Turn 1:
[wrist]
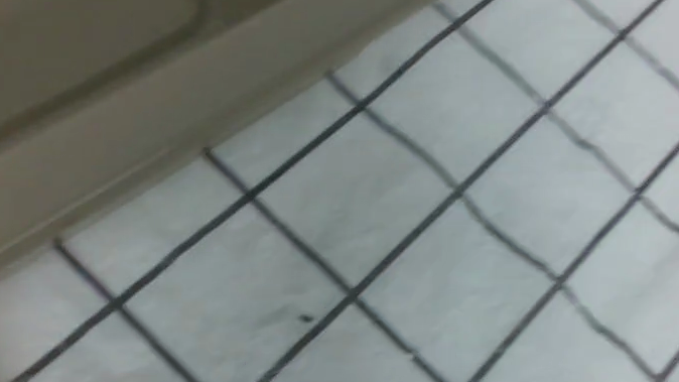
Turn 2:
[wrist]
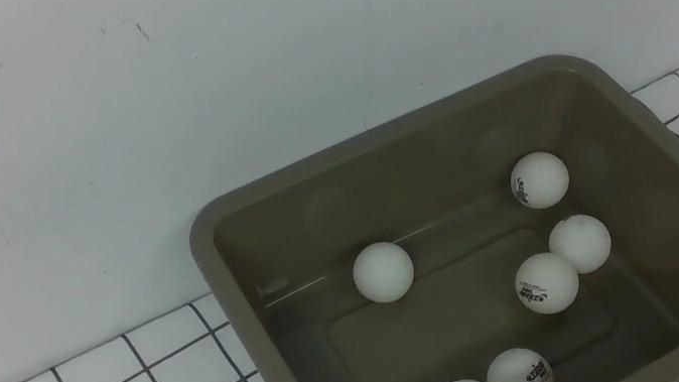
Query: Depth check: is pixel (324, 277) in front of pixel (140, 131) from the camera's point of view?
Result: no
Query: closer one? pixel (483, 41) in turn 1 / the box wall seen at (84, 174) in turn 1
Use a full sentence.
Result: Of the two, pixel (483, 41) in turn 1 and the box wall seen at (84, 174) in turn 1, the one nearest the camera is the box wall seen at (84, 174) in turn 1.
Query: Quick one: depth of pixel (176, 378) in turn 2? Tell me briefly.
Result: Pixel (176, 378) in turn 2 is at a depth of 22.3 inches.
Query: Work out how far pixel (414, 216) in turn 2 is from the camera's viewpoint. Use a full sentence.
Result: Relative to the camera, pixel (414, 216) in turn 2 sits at a depth of 25.1 inches.
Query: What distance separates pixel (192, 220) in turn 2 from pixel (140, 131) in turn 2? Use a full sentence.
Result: The distance of pixel (192, 220) in turn 2 from pixel (140, 131) in turn 2 is about 3.6 inches.
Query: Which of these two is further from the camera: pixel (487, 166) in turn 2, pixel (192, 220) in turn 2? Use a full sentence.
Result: For pixel (487, 166) in turn 2 versus pixel (192, 220) in turn 2, the deeper object is pixel (487, 166) in turn 2.
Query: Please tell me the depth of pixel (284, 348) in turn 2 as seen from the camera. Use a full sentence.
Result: As far as I can tell, pixel (284, 348) in turn 2 is 22.9 inches from the camera.
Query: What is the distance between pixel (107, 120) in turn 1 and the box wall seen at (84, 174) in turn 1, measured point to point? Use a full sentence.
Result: From pixel (107, 120) in turn 1 to the box wall seen at (84, 174) in turn 1 it is 0.4 inches.
